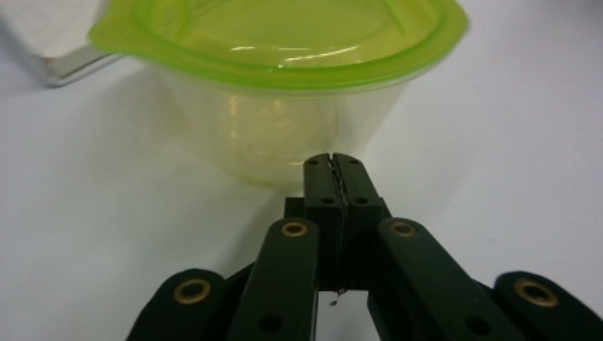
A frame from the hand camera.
Relative to the camera, the surface at (x=393, y=320) sits at a depth of 7cm.
Comparing how far the surface at (x=497, y=51) and the surface at (x=50, y=118) are from the camera, the nearer is the surface at (x=50, y=118).
The surface at (x=400, y=182) has a depth from the camera of 14cm.
From the viewpoint of this photo, the surface at (x=191, y=108) is 14cm away.
The depth of the surface at (x=181, y=88) is 15cm.
From the lens, the surface at (x=455, y=191) is about 14cm away.
The surface at (x=400, y=182) lies at a distance from the surface at (x=191, y=108) of about 10cm.
The distance from the surface at (x=393, y=320) to the surface at (x=455, y=191) is 9cm.
